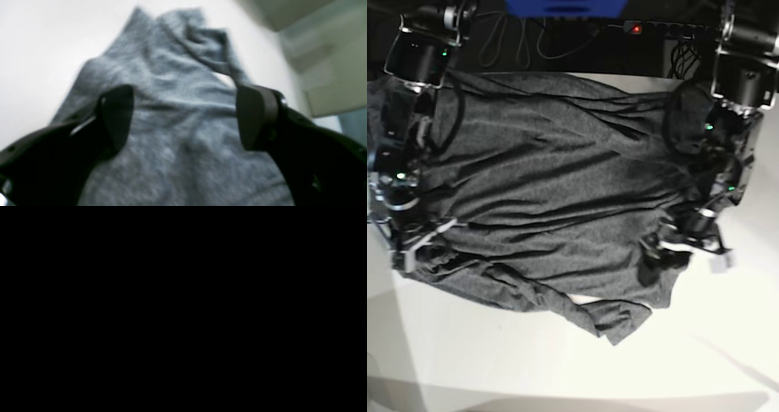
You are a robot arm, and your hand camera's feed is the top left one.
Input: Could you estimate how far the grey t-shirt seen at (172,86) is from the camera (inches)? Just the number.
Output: 6.7
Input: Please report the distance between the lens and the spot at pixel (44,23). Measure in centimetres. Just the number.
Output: 11.2
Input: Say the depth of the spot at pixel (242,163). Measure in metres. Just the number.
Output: 0.198
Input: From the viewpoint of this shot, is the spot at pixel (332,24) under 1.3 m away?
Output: Yes
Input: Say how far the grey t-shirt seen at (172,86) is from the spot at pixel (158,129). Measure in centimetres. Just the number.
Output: 5.1
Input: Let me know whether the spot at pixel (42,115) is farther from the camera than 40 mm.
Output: Yes
